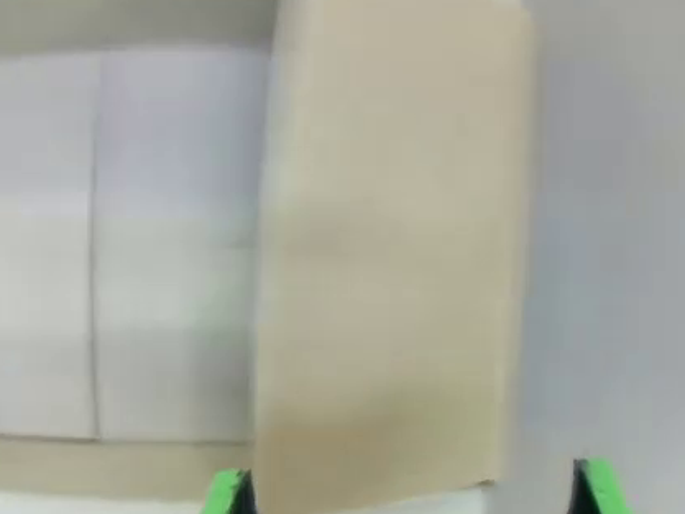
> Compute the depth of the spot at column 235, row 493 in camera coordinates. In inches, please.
It's 4.9 in away.
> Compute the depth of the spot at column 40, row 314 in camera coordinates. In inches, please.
It's 13.2 in away.
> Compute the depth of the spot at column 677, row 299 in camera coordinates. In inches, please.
It's 15.2 in away.
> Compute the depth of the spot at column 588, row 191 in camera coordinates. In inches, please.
It's 14.9 in away.
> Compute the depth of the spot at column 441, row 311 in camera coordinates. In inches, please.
It's 9.6 in away.
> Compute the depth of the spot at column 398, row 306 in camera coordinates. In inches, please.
It's 9.2 in away.
